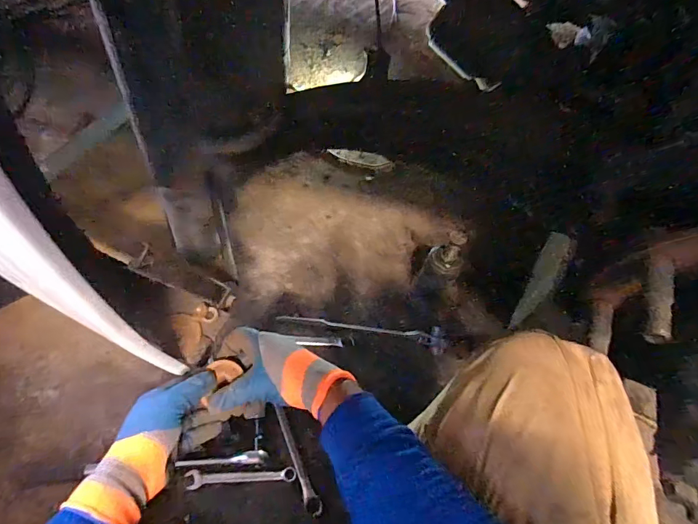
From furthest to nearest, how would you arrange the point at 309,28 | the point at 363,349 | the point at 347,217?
the point at 309,28
the point at 347,217
the point at 363,349

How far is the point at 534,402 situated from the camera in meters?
0.40

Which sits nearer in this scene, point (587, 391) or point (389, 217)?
point (587, 391)

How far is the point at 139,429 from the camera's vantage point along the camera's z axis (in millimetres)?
406

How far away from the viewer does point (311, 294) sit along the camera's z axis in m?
0.91

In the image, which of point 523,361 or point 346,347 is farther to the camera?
point 346,347

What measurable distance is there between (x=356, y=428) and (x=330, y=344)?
462mm

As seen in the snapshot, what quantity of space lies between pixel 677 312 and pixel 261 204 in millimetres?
847

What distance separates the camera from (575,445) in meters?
0.39

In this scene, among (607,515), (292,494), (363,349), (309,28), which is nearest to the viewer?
(607,515)

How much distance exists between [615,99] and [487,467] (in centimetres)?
51.7

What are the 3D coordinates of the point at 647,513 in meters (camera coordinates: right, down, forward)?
(0.252, 0.213, 0.388)

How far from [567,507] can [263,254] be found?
69.3cm

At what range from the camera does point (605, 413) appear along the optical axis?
0.40 metres

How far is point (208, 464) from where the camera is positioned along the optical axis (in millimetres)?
719

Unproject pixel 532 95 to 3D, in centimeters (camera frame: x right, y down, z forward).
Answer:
(33.0, -30.5, 76.5)

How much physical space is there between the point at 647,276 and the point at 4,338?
1.06 meters

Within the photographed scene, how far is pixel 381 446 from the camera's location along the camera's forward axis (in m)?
0.41

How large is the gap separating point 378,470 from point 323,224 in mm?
693

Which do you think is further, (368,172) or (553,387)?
(368,172)

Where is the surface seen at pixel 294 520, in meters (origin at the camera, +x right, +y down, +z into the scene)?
(-0.096, 0.437, 0.726)

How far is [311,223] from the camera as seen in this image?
102.2cm

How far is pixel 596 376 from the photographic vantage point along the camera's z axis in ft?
1.36
